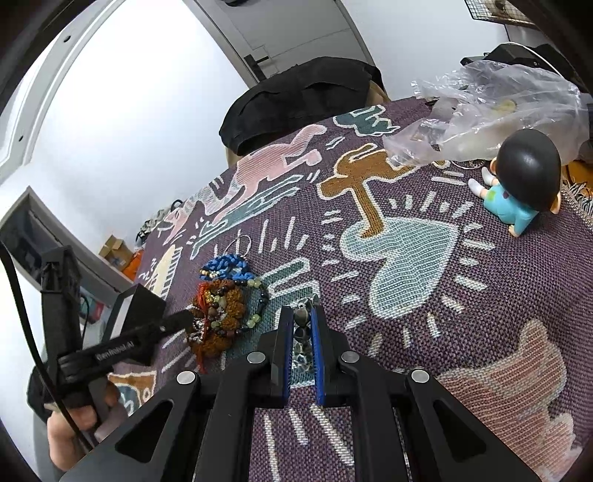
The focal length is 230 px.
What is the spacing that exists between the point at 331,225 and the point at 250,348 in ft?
0.506

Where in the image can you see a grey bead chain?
(302,330)

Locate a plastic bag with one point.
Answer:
[493,111]

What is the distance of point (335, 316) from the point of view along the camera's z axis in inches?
7.08

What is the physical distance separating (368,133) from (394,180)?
0.162 meters

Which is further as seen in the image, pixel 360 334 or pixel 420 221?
pixel 420 221

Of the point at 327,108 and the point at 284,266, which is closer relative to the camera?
the point at 284,266

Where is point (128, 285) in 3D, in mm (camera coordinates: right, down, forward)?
(-2163, 384, 2274)

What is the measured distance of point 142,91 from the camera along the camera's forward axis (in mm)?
1057

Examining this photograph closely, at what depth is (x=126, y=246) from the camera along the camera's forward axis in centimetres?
205.2

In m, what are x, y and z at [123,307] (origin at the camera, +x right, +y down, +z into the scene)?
(-0.322, 0.096, 0.316)

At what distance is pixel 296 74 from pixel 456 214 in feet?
2.003

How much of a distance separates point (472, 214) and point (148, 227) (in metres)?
2.173

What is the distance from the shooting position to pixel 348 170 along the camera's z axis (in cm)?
30.1

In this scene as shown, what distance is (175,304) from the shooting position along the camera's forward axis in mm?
308

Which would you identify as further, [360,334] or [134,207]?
[134,207]

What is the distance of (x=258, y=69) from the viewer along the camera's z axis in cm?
114.6

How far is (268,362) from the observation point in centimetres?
7.6

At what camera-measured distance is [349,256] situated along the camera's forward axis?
21.2 centimetres
